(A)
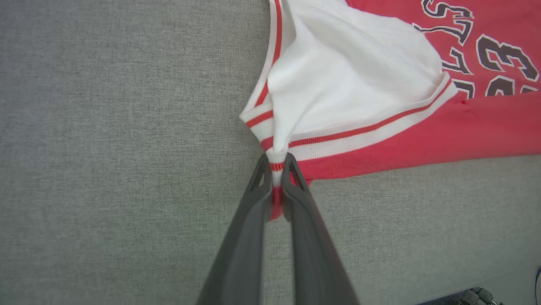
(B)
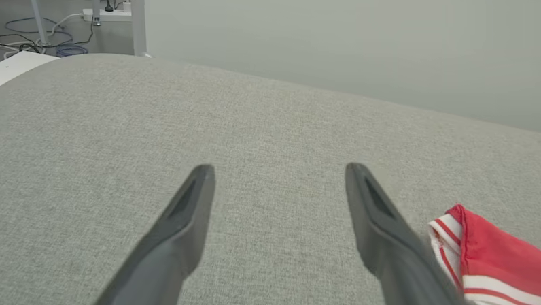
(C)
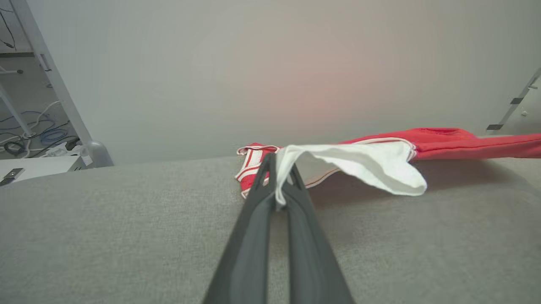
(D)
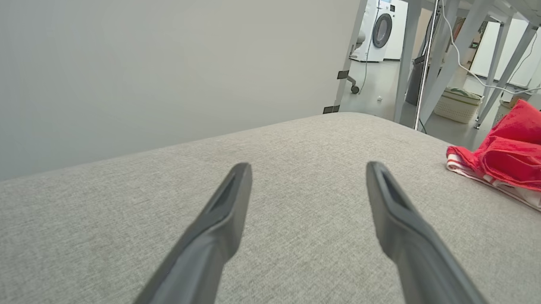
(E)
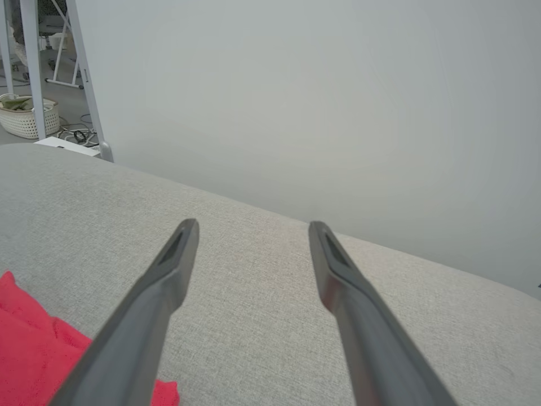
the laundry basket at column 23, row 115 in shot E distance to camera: 1238 millimetres
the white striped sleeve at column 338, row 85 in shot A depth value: 140 millimetres
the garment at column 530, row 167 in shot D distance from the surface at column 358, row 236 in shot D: 248 millimetres
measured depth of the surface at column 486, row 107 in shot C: 571 millimetres
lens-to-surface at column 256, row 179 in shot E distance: 683 millimetres
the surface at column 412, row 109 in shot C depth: 548 millimetres
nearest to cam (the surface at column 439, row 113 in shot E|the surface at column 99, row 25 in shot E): The surface at column 439, row 113 in shot E
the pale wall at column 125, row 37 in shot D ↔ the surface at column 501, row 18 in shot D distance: 1732 millimetres
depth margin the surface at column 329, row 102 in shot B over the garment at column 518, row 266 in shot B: 193 millimetres
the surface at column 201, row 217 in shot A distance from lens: 129 millimetres
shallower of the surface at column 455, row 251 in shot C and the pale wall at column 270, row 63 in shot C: The surface at column 455, row 251 in shot C
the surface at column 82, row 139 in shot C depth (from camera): 506 millimetres
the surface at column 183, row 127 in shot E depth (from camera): 693 millimetres
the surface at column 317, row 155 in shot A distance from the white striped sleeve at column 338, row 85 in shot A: 50 millimetres
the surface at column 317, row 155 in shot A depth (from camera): 137 millimetres
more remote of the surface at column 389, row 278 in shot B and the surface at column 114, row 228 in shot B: The surface at column 114, row 228 in shot B
